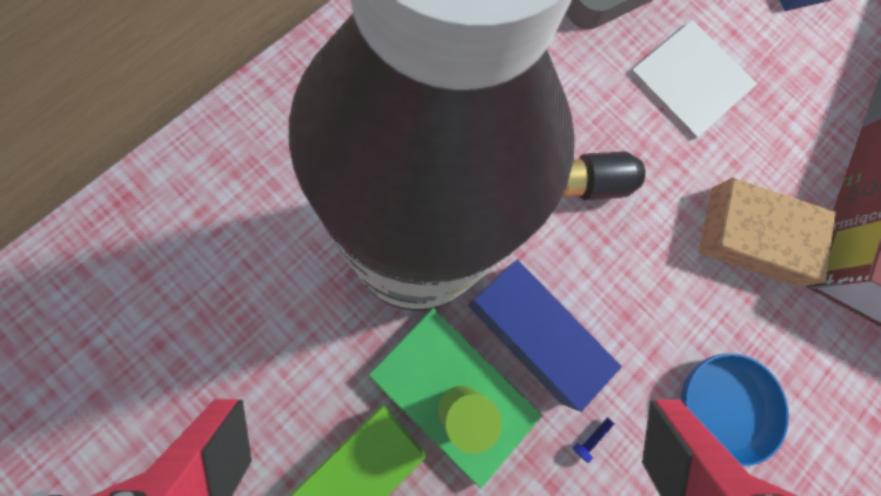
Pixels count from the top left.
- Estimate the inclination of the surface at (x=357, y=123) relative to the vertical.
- Around 29 degrees
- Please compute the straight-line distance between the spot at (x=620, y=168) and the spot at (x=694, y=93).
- Around 8.2 centimeters
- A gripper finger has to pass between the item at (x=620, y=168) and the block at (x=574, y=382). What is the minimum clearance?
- Around 4.6 centimeters
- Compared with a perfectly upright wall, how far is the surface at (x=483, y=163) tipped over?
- Around 29 degrees
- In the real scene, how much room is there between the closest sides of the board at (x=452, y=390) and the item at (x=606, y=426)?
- Around 2.1 centimeters
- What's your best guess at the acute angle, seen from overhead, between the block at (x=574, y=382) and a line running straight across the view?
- Around 46 degrees
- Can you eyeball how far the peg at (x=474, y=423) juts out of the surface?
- Around 3.7 centimeters
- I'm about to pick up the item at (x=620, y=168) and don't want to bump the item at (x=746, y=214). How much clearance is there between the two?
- Around 4.3 centimeters
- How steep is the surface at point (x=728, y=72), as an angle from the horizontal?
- Around 0 degrees
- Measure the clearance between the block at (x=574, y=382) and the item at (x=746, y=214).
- Around 8.1 centimeters
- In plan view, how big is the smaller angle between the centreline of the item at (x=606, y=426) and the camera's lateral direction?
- Around 44 degrees
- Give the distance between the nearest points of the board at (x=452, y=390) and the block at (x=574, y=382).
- Around 1.1 centimeters
